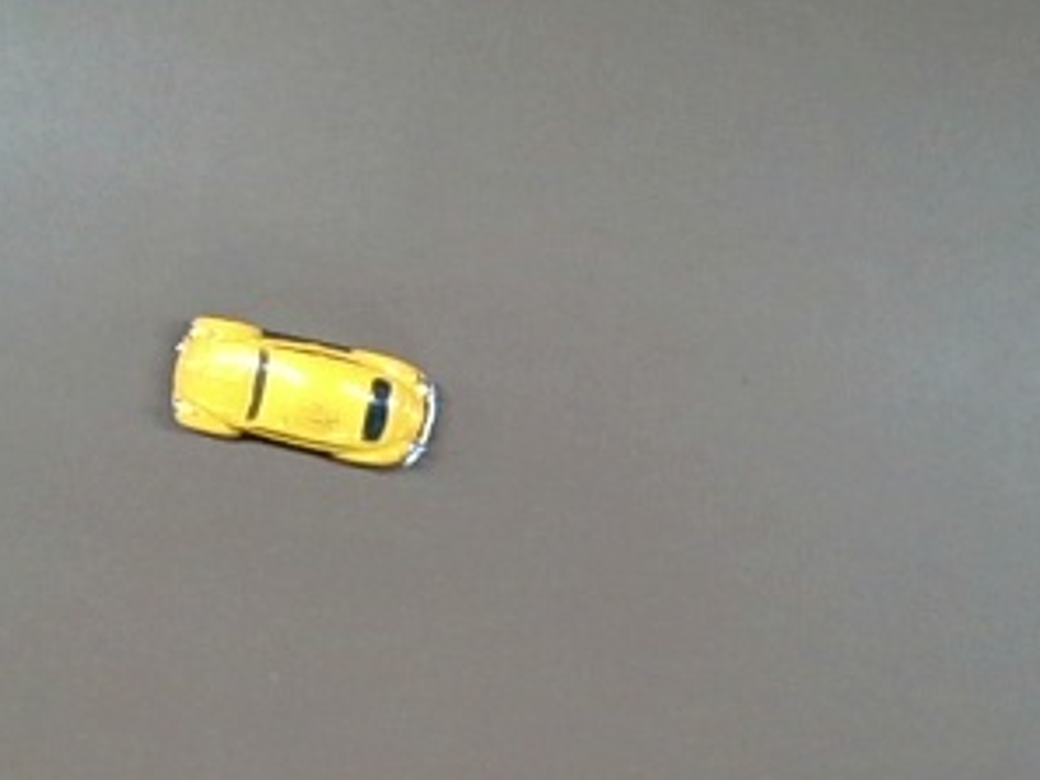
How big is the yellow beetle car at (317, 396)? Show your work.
True size ≈ 10.7 cm
Edge pixels: (177, 368), (431, 419)
Apparent size = sqrt((431 - 177)^2 + (419 - 368)^2) = 259 px
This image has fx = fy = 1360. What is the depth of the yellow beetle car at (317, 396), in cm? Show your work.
Depth = focal length * true size / apparent size = 1360 * 10.7 / 259 = 56.2 cm
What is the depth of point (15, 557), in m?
0.603
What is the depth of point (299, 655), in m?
0.605
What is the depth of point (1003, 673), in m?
0.598
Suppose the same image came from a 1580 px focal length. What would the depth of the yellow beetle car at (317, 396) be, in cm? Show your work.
Depth = focal length * true size / apparent size = 1580 * 10.7 / 259 = 65.3 cm
